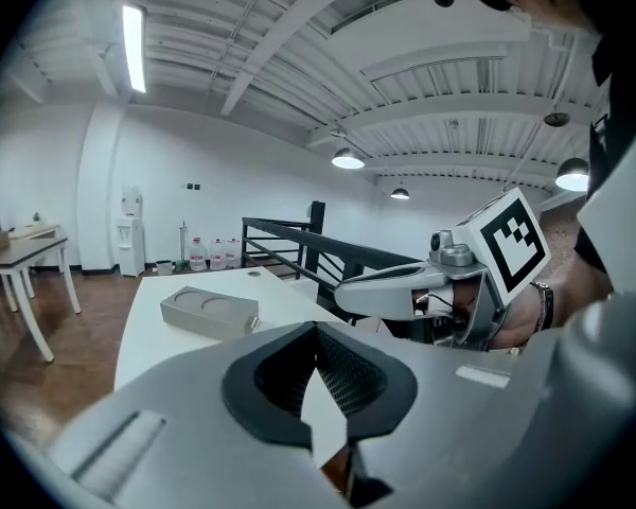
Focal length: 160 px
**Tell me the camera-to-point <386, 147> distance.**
313cm

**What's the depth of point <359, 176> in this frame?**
466cm

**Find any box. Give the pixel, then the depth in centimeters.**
<211, 312>, 33cm

